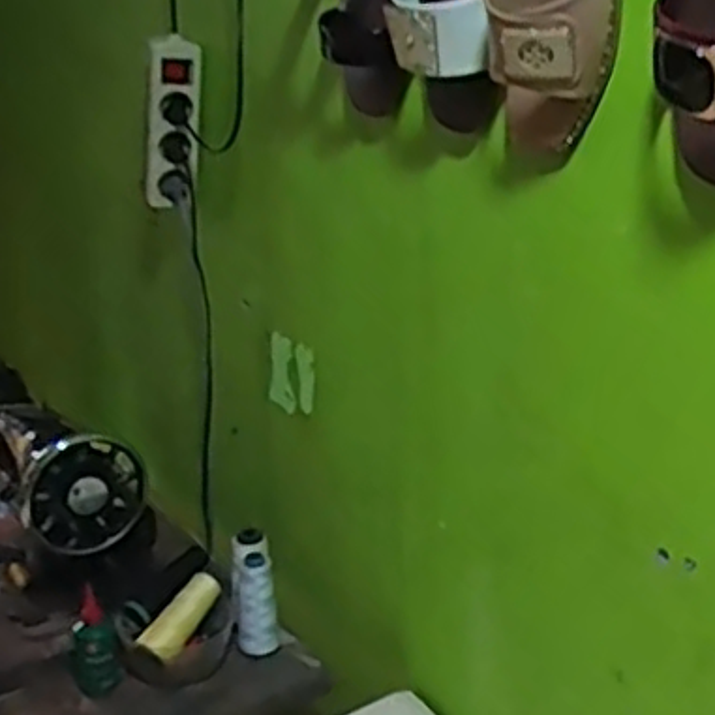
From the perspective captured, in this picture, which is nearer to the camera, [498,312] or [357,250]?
[498,312]

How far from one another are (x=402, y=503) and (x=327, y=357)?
17.4 cm

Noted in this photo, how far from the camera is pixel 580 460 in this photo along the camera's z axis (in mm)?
820

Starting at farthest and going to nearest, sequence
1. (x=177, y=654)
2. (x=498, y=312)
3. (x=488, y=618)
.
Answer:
(x=177, y=654)
(x=488, y=618)
(x=498, y=312)

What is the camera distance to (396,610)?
1.107 m

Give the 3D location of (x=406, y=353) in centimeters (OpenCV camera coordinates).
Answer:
(4.7, -0.3, 101.4)

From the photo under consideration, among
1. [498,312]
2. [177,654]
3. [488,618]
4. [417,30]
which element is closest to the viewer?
[417,30]

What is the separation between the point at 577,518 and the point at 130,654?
52.1cm

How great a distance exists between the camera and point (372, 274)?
1.023 metres

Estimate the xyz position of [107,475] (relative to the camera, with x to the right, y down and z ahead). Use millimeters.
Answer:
(-272, 129, 1154)

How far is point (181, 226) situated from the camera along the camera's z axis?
4.146 ft

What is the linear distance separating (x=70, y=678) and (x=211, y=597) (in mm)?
164

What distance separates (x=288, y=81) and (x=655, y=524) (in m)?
0.534

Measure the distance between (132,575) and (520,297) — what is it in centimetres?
62.7

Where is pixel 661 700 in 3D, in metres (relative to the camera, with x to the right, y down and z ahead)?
(0.237, 0.267, 0.806)

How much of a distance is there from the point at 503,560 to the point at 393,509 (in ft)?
0.624

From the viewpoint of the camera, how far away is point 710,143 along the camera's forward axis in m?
0.617

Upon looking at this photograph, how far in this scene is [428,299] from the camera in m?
0.961

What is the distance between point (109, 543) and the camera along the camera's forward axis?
46.68 inches

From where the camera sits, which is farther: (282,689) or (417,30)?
(282,689)

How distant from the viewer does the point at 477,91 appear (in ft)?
2.526

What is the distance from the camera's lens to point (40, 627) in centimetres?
116.8
